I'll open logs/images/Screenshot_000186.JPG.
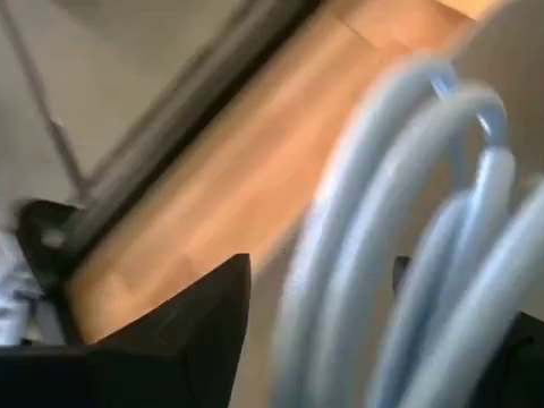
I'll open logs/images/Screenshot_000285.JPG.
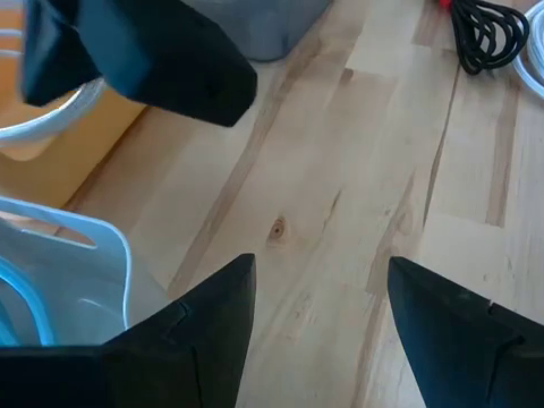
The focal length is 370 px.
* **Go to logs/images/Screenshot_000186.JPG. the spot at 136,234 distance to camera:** 28.3 cm.
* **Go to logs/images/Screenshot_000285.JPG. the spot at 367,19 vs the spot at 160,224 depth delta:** 8.6 cm.
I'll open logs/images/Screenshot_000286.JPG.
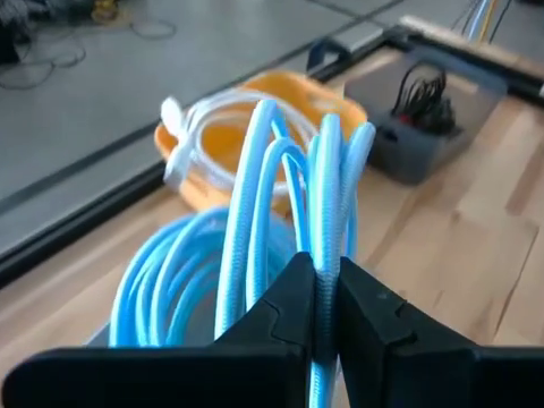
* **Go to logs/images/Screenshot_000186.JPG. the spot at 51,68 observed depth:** 216.4 cm.
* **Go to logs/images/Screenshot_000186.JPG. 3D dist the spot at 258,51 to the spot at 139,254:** 17.3 cm.
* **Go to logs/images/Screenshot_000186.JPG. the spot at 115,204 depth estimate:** 29.1 cm.
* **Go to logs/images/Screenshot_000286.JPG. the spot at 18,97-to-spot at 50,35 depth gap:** 46.8 cm.
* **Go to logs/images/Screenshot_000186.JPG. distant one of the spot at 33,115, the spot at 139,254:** The spot at 33,115.
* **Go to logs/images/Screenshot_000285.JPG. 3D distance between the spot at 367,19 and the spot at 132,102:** 21.9 cm.
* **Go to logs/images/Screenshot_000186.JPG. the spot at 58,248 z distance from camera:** 29.5 cm.
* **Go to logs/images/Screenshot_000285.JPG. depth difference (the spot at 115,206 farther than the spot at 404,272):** 16.6 cm.
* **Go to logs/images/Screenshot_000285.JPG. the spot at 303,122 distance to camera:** 27.6 cm.
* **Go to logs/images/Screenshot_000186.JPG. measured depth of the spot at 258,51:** 26.7 cm.
